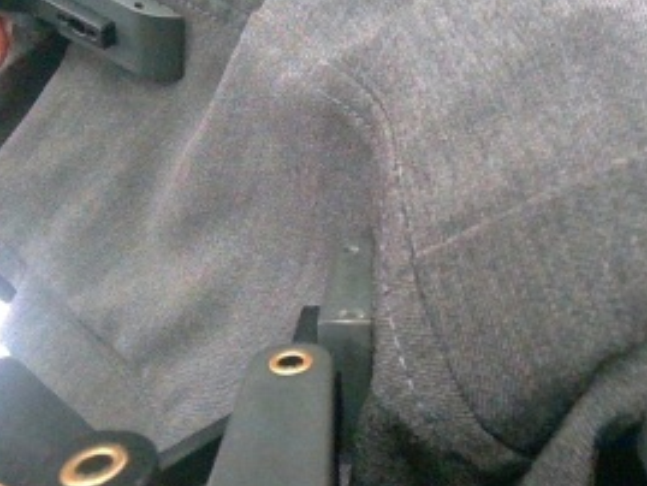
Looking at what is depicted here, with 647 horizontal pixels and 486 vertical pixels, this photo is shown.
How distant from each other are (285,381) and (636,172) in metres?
0.049

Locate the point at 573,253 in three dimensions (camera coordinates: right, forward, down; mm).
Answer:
(30, 59, 1)

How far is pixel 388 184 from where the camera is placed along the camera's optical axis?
0.270 feet

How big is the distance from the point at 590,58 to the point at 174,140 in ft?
0.452

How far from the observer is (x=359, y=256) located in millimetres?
94

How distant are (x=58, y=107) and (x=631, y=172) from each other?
0.186 m

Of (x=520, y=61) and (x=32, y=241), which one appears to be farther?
(x=32, y=241)

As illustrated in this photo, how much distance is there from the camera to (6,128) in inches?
8.08

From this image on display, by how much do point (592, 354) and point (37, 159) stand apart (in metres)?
0.187

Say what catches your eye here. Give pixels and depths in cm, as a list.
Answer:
- garment [513,176]: 6.6 cm

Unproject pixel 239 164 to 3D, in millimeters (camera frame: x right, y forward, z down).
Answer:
(-20, 131, -19)

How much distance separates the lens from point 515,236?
63 millimetres

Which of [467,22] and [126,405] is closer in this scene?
[467,22]

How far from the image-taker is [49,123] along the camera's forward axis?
189 mm

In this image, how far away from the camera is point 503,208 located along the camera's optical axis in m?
0.065

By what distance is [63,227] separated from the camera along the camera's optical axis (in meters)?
0.180

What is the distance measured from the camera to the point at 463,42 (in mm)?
82

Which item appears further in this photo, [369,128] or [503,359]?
[369,128]
